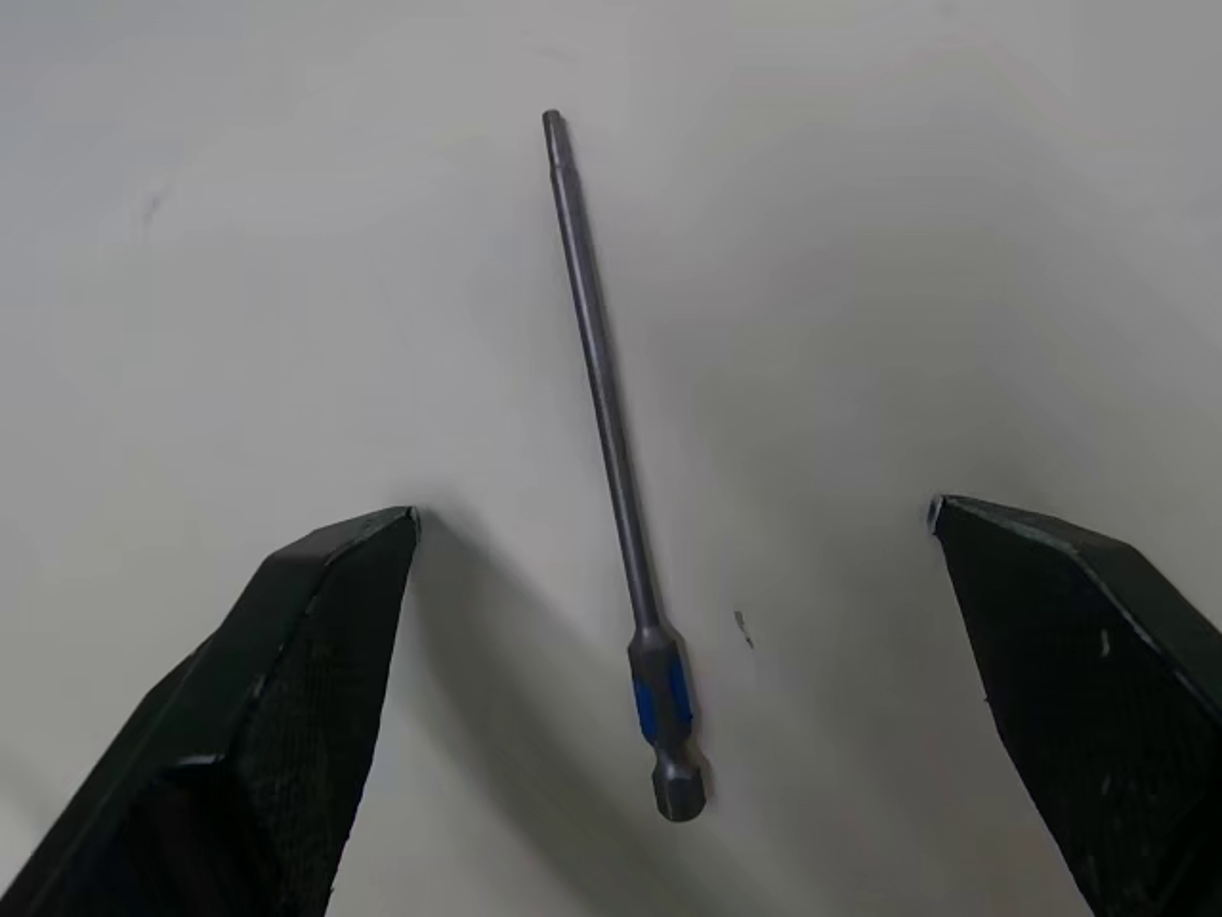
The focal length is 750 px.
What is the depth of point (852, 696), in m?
0.101
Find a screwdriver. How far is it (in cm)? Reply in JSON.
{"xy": [659, 682], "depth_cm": 9.8}
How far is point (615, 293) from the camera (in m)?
0.100
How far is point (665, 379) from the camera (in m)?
0.100
